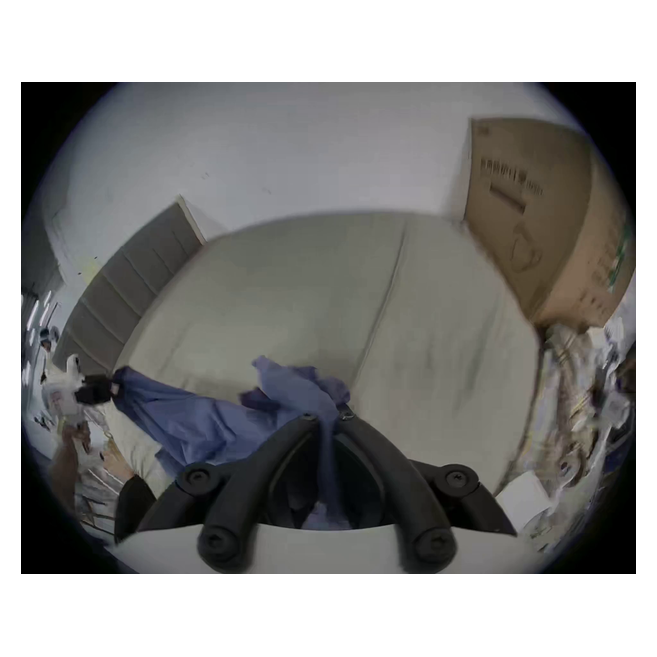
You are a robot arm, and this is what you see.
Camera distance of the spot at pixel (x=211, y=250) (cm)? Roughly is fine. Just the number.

79

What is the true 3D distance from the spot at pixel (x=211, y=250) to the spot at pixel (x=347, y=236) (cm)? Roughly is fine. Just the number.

74

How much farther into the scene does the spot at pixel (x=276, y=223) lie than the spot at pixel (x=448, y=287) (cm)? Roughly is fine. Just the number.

43

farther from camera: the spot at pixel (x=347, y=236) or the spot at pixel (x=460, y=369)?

spot at pixel (x=347, y=236)

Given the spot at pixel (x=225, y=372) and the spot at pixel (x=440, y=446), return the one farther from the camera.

spot at pixel (x=225, y=372)

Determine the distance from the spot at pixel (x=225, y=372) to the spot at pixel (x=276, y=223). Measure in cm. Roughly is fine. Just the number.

76

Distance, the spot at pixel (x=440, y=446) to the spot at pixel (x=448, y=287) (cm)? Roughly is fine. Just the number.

33

